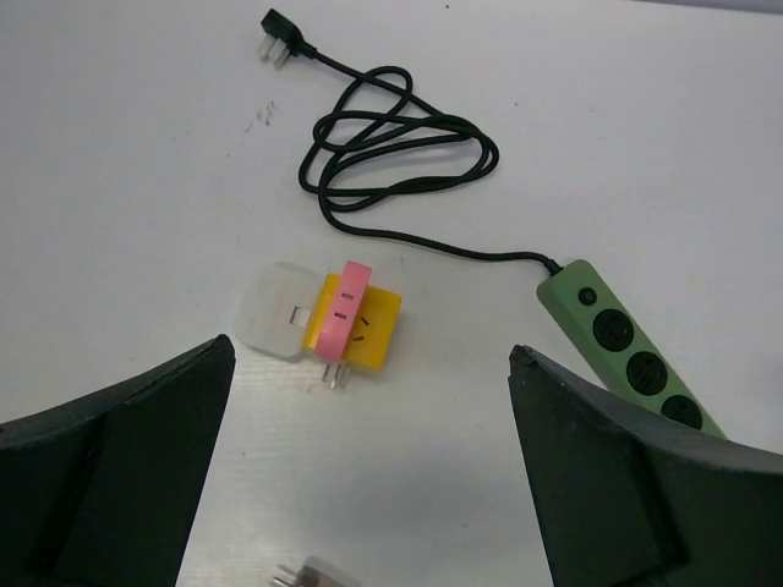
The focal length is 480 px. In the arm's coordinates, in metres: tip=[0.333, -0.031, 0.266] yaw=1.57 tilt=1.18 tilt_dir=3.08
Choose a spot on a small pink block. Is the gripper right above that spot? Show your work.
Small pink block: pixel (355, 280)
Going straight down, the gripper lands at: (337, 405)
Offset right in the image ~ 0.003 m
Offset up in the image ~ 0.068 m
Image right, in the arm's axes = (cos(yaw), sin(yaw)) = (cos(1.57), sin(1.57)) = (0.001, 1.000)
Image up, in the arm's axes = (-sin(yaw), cos(yaw)) = (-1.000, 0.001)
Move = offset right * image right + offset up * image up = 0.003 * (0.001, 1.000) + 0.068 * (-1.000, 0.001) = (-0.068, 0.003) m
New position = tip + move = (0.333, -0.031) + (-0.068, 0.003) = (0.265, -0.028) m
Distance to move = sqrt((-0.068)**2 + 0.003**2) = 0.068 m
Lined up (within 0.02 m)? 0.068 >= 0.02, so no
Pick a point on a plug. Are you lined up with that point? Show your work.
Plug: pixel (284, 39)
Going straight down, the gripper lands at: (337, 405)
Offset right in the image ~ -0.065 m
Offset up in the image ~ 0.320 m
Image right, in the arm's axes = (cos(yaw), sin(yaw)) = (cos(1.57), sin(1.57)) = (0.001, 1.000)
Image up, in the arm's axes = (-sin(yaw), cos(yaw)) = (-1.000, 0.001)
Move = offset right * image right + offset up * image up = -0.065 * (0.001, 1.000) + 0.320 * (-1.000, 0.001) = (-0.320, -0.065) m
New position = tip + move = (0.333, -0.031) + (-0.320, -0.065) = (0.013, -0.096) m
Distance to move = sqrt((-0.320)**2 + (-0.065)**2) = 0.327 m
Lined up (within 0.02 m)? 0.327 >= 0.02, so no
